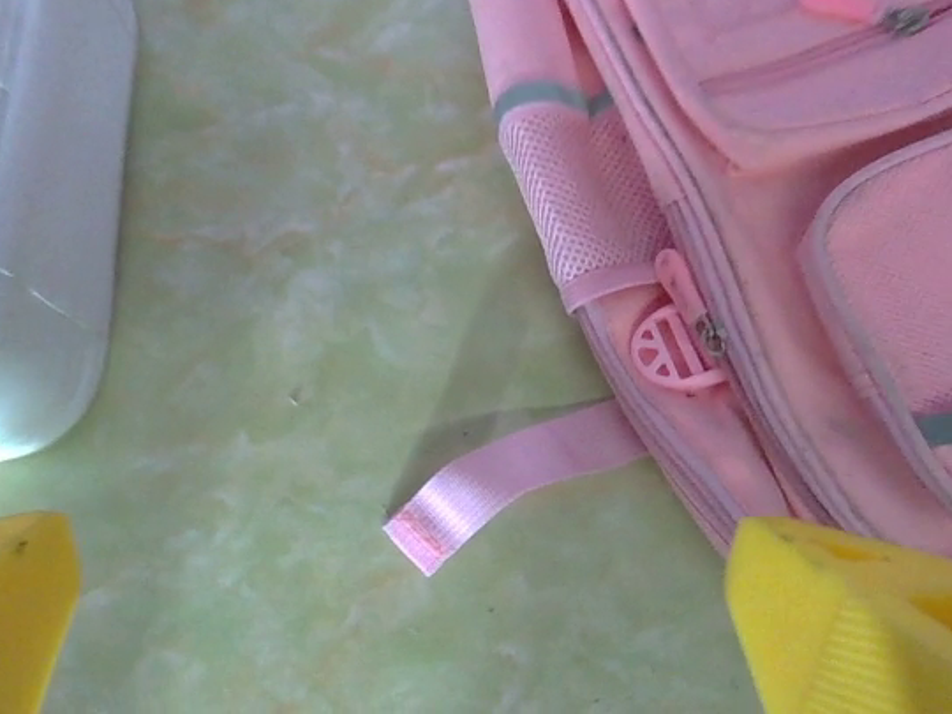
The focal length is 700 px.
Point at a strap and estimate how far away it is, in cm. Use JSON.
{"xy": [587, 441], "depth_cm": 27.4}
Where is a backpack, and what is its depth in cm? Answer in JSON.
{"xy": [720, 44], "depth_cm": 27.3}
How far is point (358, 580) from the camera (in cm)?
26.3
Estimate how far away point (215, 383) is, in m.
0.292
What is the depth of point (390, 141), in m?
0.331
